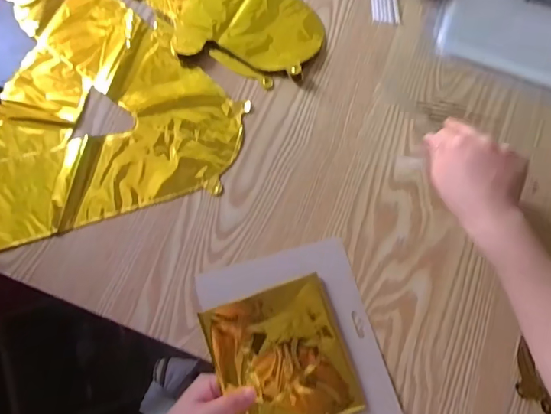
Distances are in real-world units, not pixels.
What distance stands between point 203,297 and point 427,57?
401 mm

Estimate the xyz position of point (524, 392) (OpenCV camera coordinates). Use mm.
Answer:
(258, 193, 456)

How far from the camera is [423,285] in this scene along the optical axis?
1.583 feet

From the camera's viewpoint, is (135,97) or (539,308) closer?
(539,308)

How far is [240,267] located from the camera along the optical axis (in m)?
0.478

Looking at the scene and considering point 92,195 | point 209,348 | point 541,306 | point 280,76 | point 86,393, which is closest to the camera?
point 541,306

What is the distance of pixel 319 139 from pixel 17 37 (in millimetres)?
418

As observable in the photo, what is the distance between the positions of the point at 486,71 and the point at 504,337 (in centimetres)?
31.9

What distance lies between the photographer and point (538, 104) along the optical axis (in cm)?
55.4

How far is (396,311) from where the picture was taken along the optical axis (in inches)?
18.63

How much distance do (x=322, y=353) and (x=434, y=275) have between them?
151 mm

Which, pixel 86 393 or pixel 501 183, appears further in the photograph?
pixel 86 393

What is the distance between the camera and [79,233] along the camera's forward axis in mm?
483

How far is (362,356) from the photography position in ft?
1.488

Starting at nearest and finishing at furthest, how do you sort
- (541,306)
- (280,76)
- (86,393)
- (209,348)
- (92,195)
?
(541,306) → (209,348) → (92,195) → (280,76) → (86,393)

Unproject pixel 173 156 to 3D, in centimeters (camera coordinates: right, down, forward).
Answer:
(-11.9, -5.9, 51.2)

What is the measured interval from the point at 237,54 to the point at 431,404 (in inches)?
17.79

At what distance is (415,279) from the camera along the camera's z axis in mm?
484

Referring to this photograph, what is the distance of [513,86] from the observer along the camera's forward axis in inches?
21.92

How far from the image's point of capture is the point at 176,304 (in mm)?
464

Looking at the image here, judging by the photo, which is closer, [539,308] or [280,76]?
[539,308]

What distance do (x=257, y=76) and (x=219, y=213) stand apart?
177 millimetres

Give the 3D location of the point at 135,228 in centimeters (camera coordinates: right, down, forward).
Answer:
(-15.8, 2.4, 48.9)
